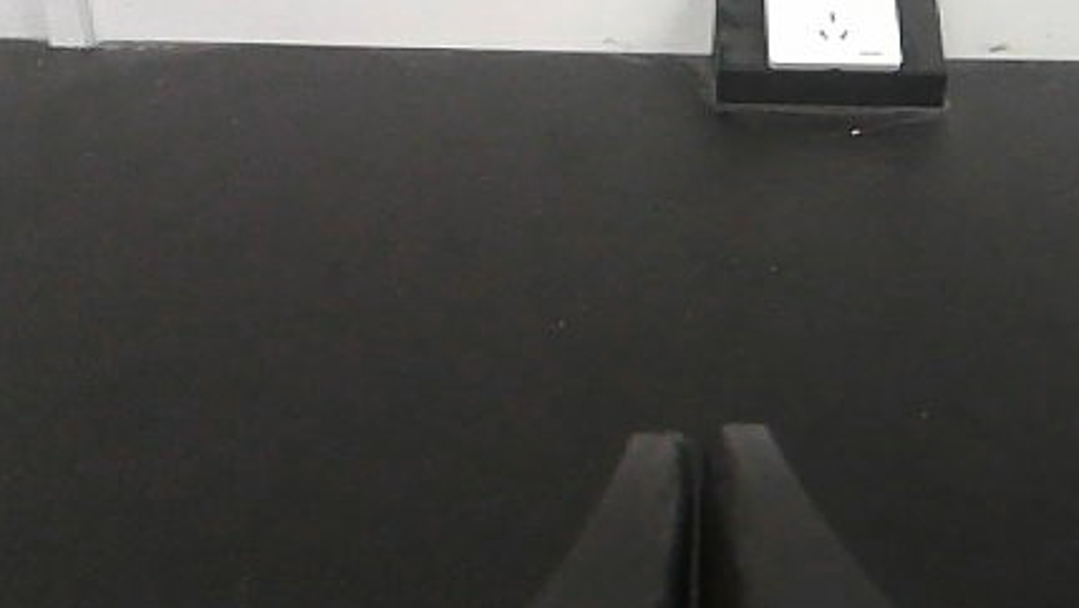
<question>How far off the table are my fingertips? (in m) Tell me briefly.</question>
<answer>The fingertips are 0.231 meters off the table.</answer>
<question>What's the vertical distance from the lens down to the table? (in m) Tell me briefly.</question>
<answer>The camera is 0.314 meters above the table.</answer>
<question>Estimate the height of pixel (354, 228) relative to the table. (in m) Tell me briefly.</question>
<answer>Pixel (354, 228) is 0.000 meters above the table.</answer>
